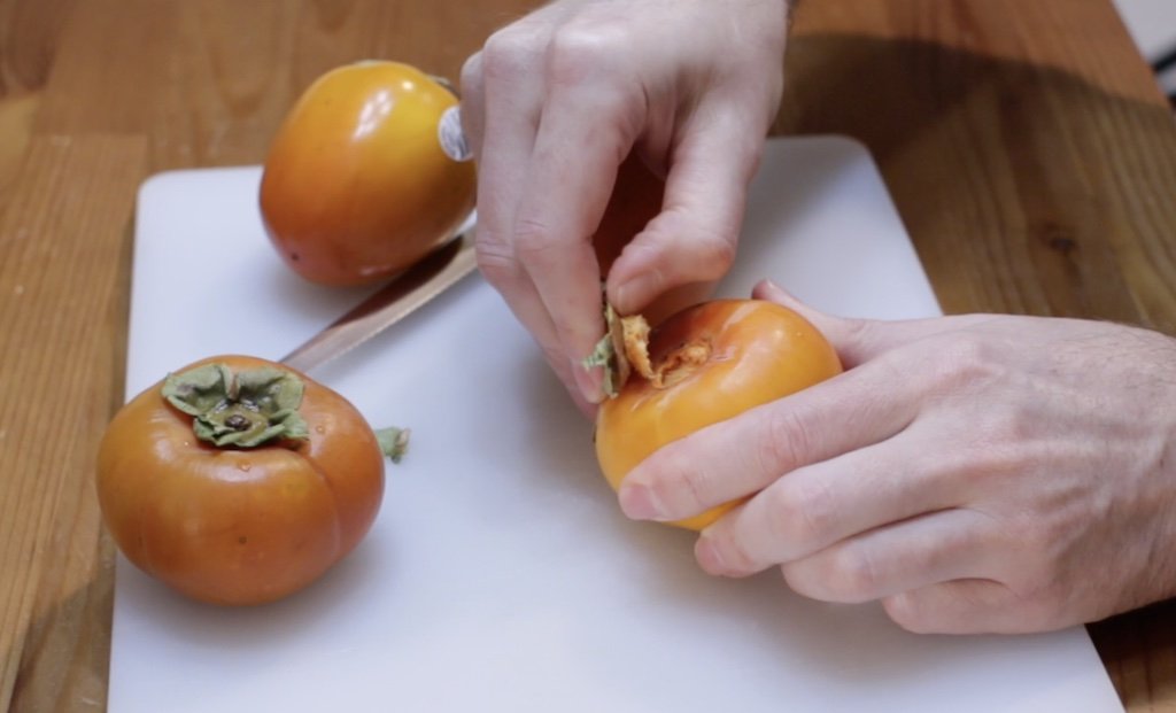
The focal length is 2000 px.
the persimmon with green calyx at <240, 480> observed depth: 0.495 metres
the green calyx at <239, 404> z distance from camera: 0.517 metres
depth of the surface at <1103, 152>: 0.688 metres
the surface at <1075, 576> observed depth: 0.508 metres
distance from camera to the surface at <730, 63>: 0.566 metres
the surface at <60, 186> distance from lens: 0.667 metres
distance from the green calyx at <239, 404> to the persimmon with green calyx at <240, 480>: 0.028 metres
